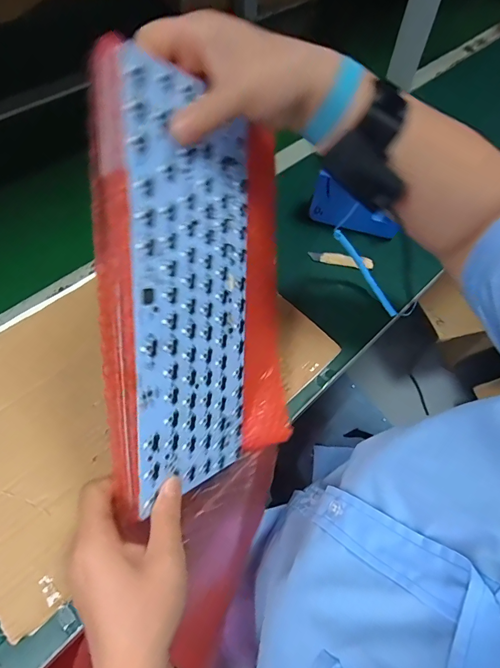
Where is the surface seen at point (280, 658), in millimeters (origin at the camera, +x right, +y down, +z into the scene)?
(17, 185, 220)

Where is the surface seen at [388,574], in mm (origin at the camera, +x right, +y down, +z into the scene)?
(80, 138, 222)

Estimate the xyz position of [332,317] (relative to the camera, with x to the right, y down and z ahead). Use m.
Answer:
(0.104, -0.021, 0.489)

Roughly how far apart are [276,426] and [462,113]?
1.298 m

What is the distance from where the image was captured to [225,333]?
33.0 cm

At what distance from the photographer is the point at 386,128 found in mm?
298

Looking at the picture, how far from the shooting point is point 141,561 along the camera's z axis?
0.262 m

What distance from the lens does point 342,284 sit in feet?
1.711

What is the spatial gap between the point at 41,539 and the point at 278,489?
67.4 centimetres

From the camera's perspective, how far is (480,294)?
0.322 m

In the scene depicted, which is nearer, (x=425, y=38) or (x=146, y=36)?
(x=146, y=36)

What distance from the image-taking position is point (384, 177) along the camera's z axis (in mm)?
292

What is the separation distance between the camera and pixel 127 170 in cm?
23.7

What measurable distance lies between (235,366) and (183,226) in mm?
134

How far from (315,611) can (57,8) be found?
4.837 ft

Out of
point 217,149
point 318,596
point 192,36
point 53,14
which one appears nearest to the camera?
point 318,596

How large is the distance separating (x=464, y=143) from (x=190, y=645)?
2.026 ft

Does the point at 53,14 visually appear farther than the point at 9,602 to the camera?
Yes

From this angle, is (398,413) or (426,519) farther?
(398,413)

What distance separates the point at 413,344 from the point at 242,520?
3.339 ft

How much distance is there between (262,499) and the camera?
445 millimetres

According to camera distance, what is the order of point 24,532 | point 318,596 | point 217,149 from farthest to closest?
1. point 24,532
2. point 217,149
3. point 318,596

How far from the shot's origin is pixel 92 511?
0.899ft
